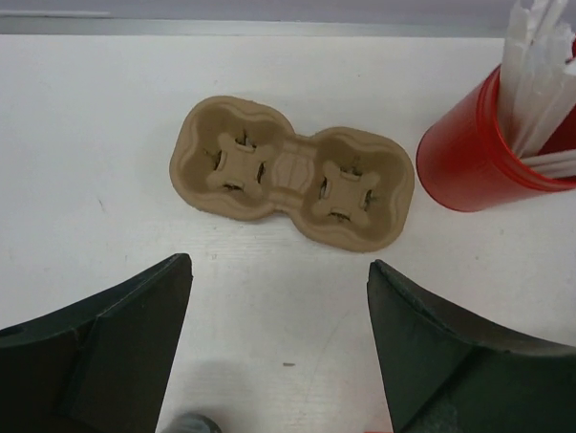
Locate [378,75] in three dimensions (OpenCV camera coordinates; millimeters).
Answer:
(100, -154, 413)

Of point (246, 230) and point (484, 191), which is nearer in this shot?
point (484, 191)

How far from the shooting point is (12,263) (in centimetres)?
39.2

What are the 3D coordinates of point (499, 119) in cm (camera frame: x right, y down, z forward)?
(15.0, -6.8, 26.4)

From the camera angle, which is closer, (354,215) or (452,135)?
(452,135)

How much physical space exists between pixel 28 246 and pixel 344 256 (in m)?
0.334

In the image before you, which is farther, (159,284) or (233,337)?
(233,337)

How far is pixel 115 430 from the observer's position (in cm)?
8.8

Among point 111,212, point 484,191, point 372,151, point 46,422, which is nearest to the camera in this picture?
point 46,422

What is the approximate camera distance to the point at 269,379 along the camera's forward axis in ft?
1.236

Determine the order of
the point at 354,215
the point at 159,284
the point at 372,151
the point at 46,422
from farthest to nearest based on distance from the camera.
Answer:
the point at 354,215, the point at 372,151, the point at 159,284, the point at 46,422

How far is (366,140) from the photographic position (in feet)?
1.105

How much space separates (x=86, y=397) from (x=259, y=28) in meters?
0.441

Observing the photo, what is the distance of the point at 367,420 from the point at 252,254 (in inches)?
7.98

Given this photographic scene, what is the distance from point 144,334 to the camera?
0.344 ft

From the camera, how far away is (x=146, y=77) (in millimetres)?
414

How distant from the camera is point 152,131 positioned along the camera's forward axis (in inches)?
16.03

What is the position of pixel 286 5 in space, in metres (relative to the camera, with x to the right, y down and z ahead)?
(-0.002, -0.237, 0.423)

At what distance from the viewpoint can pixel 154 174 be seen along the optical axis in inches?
15.82

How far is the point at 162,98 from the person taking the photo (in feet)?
1.349

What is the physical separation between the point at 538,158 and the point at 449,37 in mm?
216

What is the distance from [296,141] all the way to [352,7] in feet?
0.638

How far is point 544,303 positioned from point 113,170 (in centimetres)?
47.4
